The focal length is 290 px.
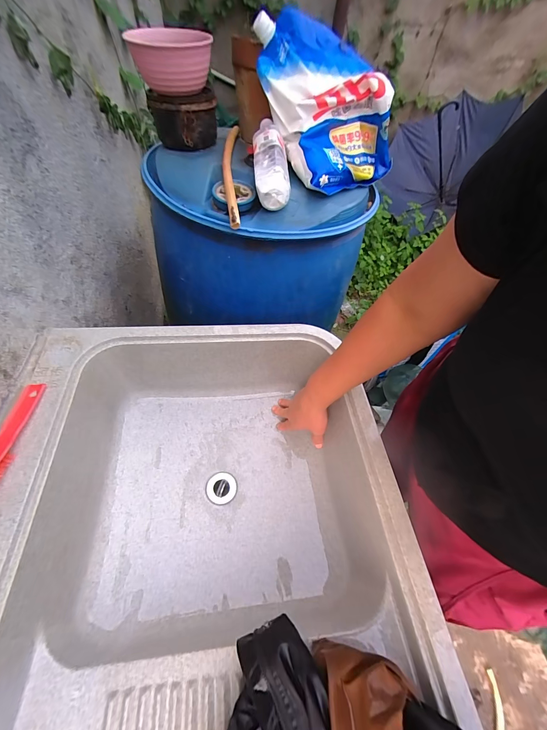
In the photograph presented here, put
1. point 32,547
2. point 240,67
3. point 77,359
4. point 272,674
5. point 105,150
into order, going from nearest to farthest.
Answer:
point 272,674
point 32,547
point 77,359
point 240,67
point 105,150

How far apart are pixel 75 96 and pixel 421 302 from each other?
0.866m

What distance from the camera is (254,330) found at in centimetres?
56.7

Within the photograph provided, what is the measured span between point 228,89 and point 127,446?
232.7 cm

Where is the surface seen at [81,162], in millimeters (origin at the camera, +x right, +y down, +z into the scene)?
(-446, -470, 667)

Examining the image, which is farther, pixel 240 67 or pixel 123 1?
pixel 123 1

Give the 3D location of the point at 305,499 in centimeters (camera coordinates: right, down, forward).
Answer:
(6.6, 27.3, 58.3)

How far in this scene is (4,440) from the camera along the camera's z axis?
391mm

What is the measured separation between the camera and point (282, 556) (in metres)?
0.523

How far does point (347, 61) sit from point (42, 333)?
0.795m

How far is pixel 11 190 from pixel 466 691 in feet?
2.950

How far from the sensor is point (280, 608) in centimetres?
45.1

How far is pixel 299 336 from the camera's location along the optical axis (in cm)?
57.7

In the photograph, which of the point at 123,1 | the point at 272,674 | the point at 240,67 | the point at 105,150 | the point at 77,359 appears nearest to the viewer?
the point at 272,674

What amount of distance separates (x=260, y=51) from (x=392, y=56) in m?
1.951

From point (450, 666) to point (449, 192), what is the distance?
2.567 metres

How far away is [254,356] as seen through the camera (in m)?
0.606

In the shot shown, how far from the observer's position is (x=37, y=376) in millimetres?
464

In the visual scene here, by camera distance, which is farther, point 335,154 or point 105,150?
point 105,150

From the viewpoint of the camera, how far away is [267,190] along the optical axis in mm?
520

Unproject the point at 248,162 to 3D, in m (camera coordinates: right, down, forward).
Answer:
(-0.055, -0.437, 0.621)

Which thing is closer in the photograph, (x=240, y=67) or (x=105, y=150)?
(x=240, y=67)

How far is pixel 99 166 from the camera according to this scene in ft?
2.469
